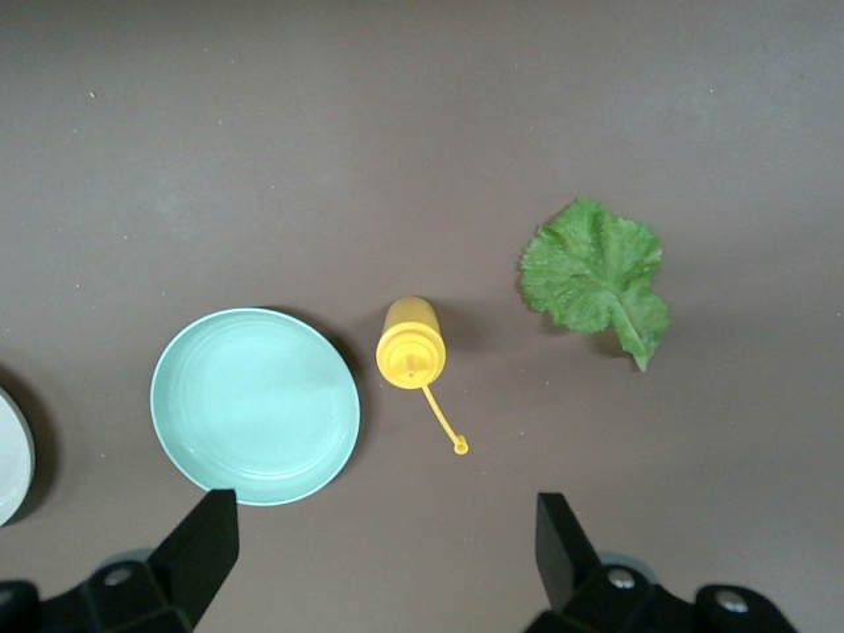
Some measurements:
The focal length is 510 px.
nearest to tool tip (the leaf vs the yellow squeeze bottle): The yellow squeeze bottle.
